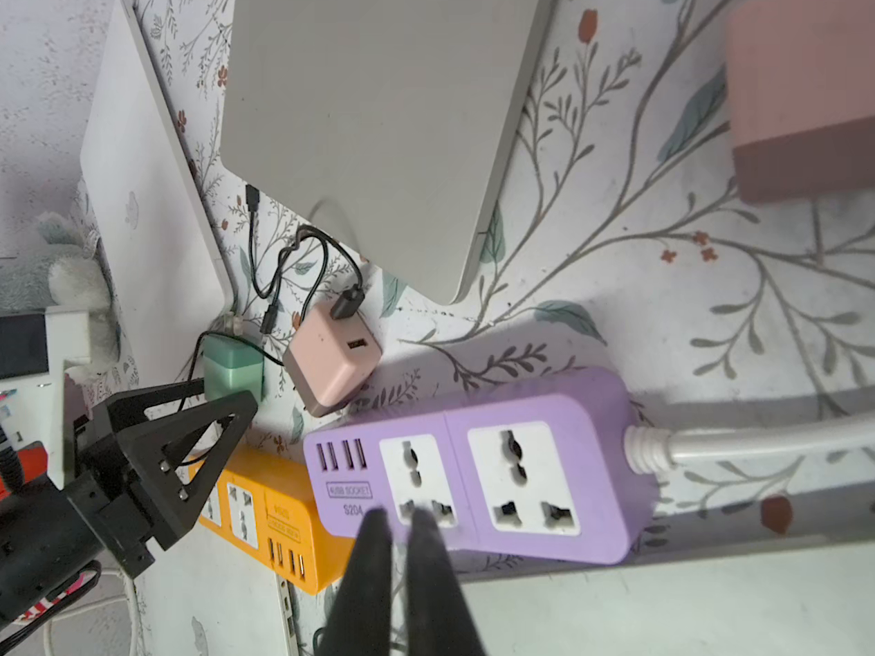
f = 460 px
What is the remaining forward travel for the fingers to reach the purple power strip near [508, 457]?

5 cm from the fingertips.

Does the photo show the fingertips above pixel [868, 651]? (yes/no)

Yes.

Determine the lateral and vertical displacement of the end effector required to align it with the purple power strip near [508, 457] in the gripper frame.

It's 4 cm right and 4 cm down in the gripper's frame.

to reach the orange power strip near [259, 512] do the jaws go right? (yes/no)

no

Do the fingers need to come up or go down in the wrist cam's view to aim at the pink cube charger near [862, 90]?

Should be up.

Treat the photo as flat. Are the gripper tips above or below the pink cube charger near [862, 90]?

The gripper tips appear below the pink cube charger near [862, 90] in the photo.

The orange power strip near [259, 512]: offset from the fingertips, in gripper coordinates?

In the gripper's frame, the offset from the fingertips to the orange power strip near [259, 512] is 9 cm left, 16 cm down and 13 cm forward.

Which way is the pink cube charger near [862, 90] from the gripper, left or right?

right

